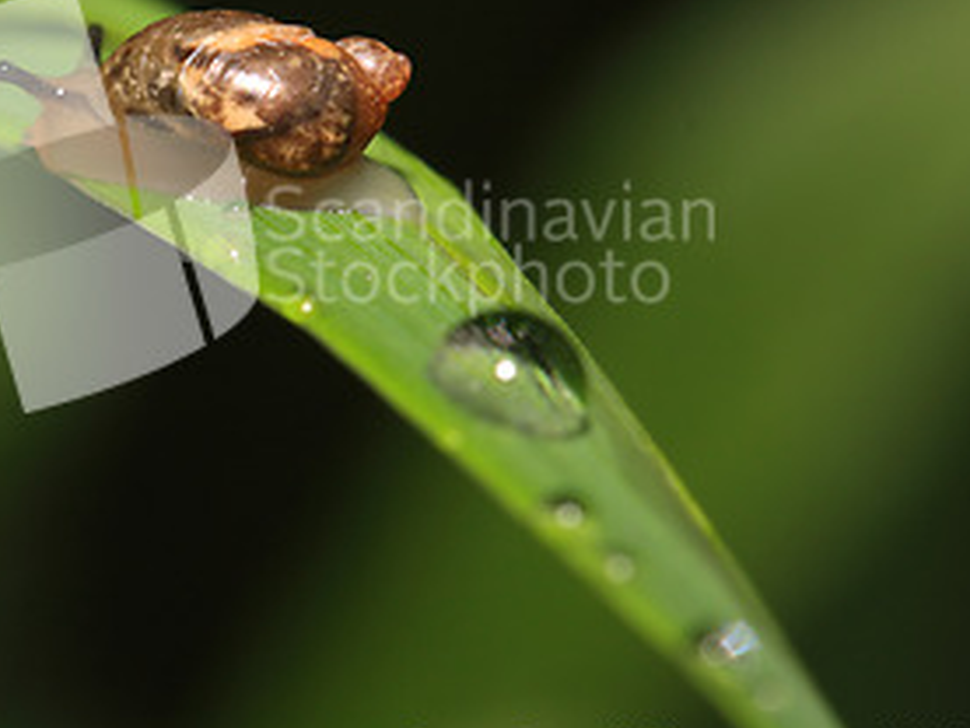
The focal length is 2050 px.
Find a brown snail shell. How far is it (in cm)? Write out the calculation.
Location: (260, 85)
Edge pixels: (106, 61), (386, 110)
Size in pixels = sqrt((386 - 106)^2 + (110 - 61)^2) = 284 px
Actual size ≈ 1.1 cm
Depth = focal length * actual size / size in pixels = 2050 * 1.1 / 284 = 7.9 cm
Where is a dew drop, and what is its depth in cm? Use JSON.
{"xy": [513, 372], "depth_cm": 5.8}
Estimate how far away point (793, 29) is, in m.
0.085
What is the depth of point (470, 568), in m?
0.080
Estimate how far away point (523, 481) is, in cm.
5.4
